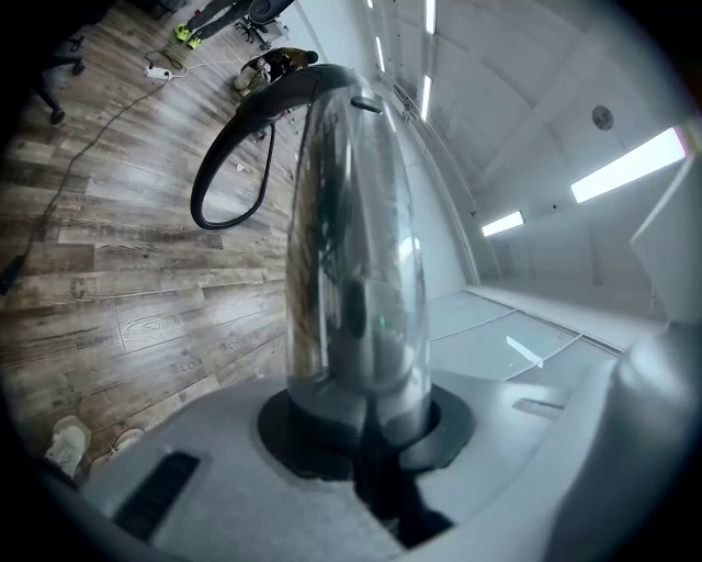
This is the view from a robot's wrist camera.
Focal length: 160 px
At what distance from the camera does the looped hose at [219, 176] appear?
It's about 0.83 meters away.

Is the distance from the camera to the surface at [291, 166] smaller than the distance from the camera to the surface at [472, 287]? Write 1 for yes and 0 for no.
1

The surface at [247, 306] and the surface at [445, 247]: which is further from the camera?
The surface at [445, 247] is more distant.

Which is closer to the camera if you compare the surface at [253, 163] and the surface at [206, 299]?
It looks like the surface at [206, 299] is nearer.

What depth would a depth sensor at the camera report for the surface at [269, 149]?
Looks like 1.51 meters.

Give an estimate of the distance between the looped hose at [219, 176] and the surface at [269, 149].
roughly 1.07 meters

